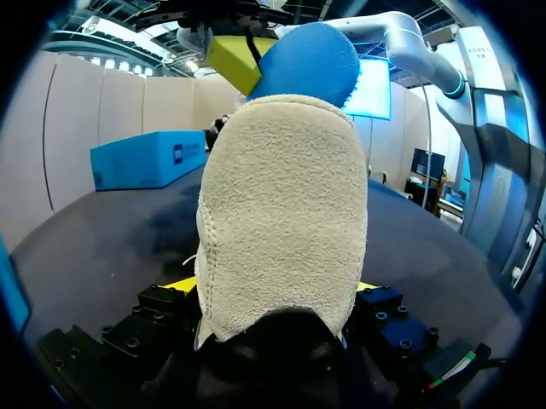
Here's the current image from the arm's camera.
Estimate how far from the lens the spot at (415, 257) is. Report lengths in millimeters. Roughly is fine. 168 mm
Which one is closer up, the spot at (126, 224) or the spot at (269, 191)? the spot at (269, 191)
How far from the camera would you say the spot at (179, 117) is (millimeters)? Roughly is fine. 2166 mm
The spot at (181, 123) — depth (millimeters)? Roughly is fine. 2223 mm
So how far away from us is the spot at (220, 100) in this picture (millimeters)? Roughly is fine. 2185 mm
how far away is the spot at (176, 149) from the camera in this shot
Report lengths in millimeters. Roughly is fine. 438 mm
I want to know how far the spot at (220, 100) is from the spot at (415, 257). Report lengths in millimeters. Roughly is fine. 2739 mm
